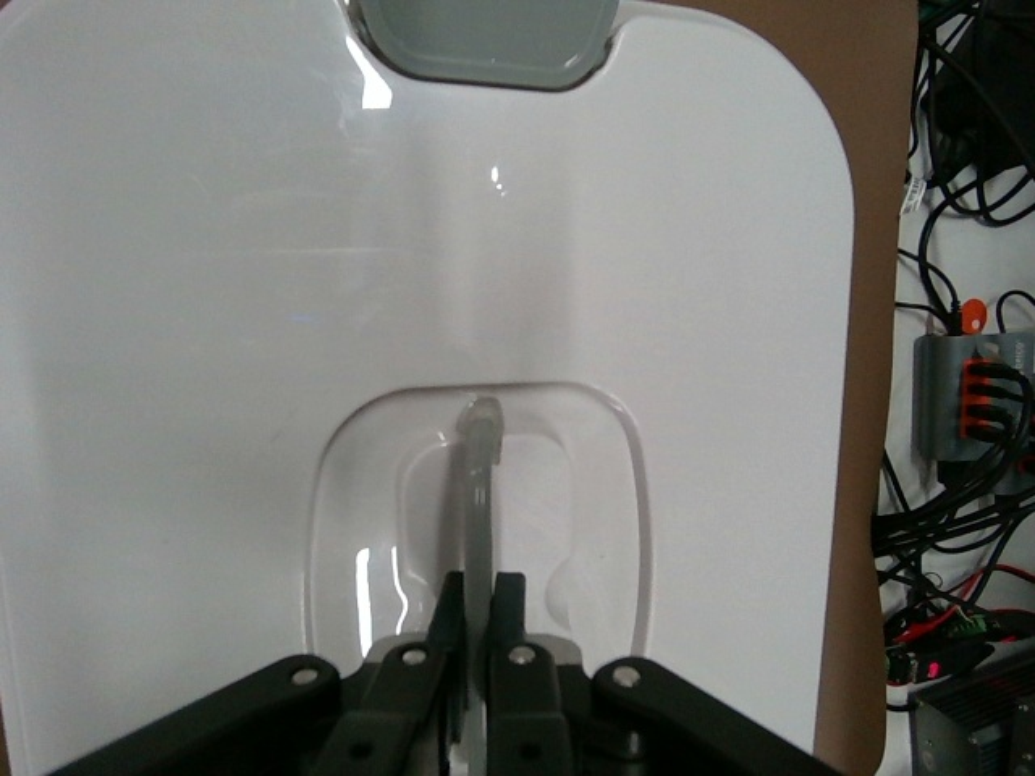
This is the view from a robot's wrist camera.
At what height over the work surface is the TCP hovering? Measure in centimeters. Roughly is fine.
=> Approximately 19cm.
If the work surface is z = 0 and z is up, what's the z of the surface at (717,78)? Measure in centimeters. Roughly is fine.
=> Approximately 19cm.
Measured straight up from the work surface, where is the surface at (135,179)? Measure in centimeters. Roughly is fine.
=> Approximately 17cm.
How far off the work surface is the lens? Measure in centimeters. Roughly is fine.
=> Approximately 34cm.
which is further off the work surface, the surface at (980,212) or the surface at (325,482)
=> The surface at (325,482).
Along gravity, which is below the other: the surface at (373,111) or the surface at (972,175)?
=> The surface at (972,175).
